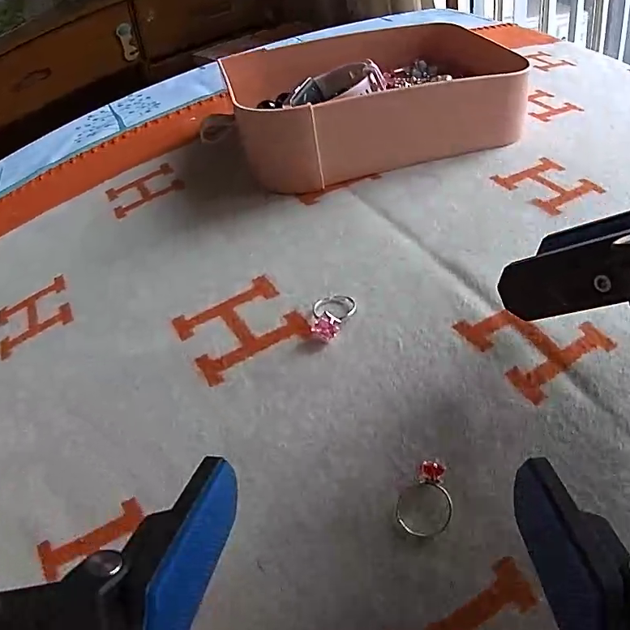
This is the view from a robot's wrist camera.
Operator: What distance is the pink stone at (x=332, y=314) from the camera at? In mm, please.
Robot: ~192 millimetres.
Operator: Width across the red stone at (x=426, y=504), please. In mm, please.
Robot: ~16 millimetres.
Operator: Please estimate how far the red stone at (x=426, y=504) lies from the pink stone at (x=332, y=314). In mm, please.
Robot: ~84 millimetres.
